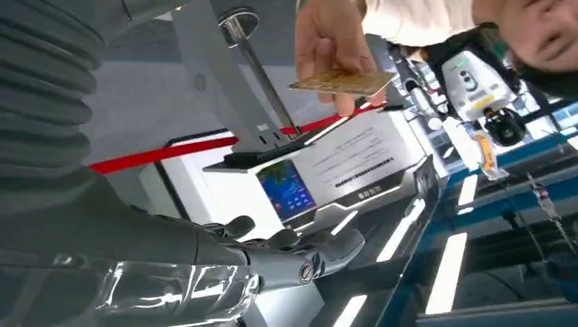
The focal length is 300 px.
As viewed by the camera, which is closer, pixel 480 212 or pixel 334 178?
pixel 480 212

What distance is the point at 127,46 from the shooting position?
1.747 meters

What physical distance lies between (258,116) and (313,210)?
774.4 cm

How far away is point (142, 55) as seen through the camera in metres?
1.878

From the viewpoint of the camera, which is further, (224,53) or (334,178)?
(334,178)

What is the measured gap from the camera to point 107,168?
3.320 feet

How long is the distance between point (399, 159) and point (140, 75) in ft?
22.081

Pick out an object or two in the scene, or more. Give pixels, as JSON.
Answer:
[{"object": "card", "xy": [343, 82]}]

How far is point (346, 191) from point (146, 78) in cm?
701.0

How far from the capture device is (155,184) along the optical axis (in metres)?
3.835

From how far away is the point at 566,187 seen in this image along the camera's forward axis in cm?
324.6

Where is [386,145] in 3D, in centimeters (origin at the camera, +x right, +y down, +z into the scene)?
(251.3, -52.9, 764.6)

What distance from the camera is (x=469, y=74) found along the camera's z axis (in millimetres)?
1647

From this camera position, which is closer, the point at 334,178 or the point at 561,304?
the point at 561,304

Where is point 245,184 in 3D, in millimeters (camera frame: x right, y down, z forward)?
(-598, 263, 4034)

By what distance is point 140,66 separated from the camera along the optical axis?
1.970m

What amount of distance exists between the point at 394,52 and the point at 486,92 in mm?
654

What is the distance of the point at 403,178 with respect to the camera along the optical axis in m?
7.501
